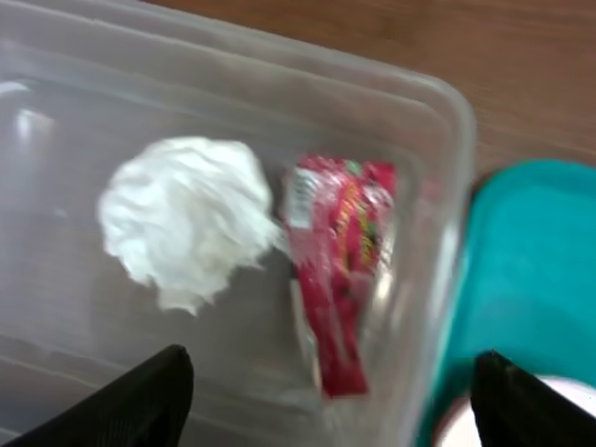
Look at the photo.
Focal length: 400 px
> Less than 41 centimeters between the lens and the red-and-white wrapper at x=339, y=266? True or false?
True.
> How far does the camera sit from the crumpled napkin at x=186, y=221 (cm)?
The camera is 20.8 centimeters from the crumpled napkin at x=186, y=221.
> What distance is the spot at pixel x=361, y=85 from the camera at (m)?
0.177 meters, roughly.
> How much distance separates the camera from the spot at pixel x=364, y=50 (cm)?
Depth: 27.4 centimeters.
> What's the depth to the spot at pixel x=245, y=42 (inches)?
7.9 inches from the camera.
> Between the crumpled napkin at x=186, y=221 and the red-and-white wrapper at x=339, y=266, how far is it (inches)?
3.5 inches or so.
